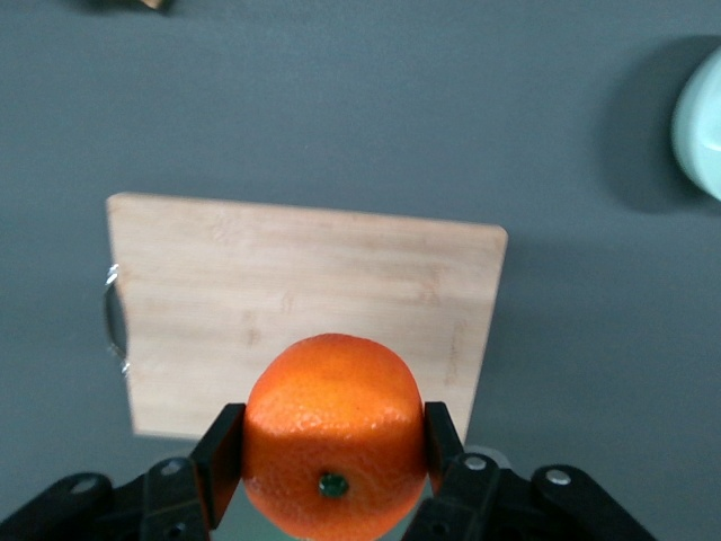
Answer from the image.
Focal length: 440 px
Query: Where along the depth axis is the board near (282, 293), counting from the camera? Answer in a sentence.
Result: The board near (282, 293) sits about 381 mm away.
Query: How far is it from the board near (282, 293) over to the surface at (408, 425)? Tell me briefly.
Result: About 256 mm, straight-line.
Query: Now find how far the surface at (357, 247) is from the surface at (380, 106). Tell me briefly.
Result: About 113 mm apart.
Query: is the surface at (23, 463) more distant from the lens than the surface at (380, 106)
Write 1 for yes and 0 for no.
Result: 1
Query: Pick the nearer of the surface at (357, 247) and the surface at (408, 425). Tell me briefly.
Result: Should be the surface at (408, 425).
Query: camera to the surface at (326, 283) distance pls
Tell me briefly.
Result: Somewhere near 378 mm.
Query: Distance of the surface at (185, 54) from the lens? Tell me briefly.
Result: 329 mm.
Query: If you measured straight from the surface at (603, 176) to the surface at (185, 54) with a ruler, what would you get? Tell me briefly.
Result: Roughly 347 mm in a straight line.
